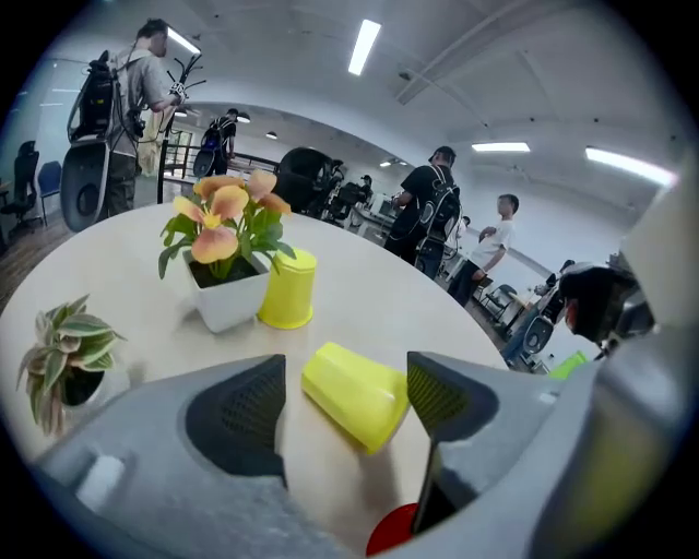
How far back from the lens is point 461,340, in centimetres? No need to be exact.
31 cm

Compared with point 427,203, is point 312,227 closer to the camera?
Yes

Give me the depth of point 382,173. Measure in centimetres. No need to be exact.
391 cm

